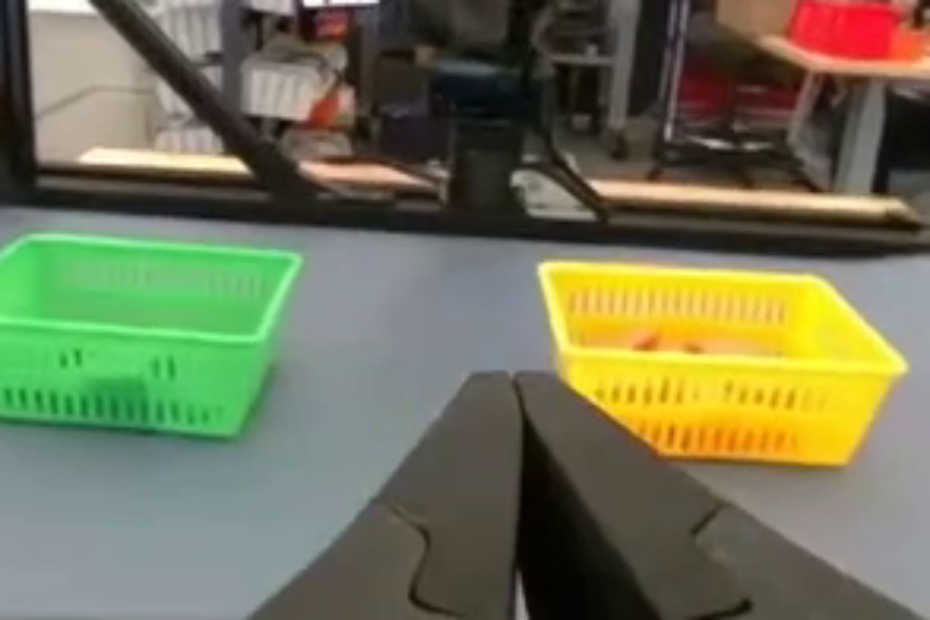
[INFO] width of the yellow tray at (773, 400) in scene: 144 mm.
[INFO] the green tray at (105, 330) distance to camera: 431 mm.
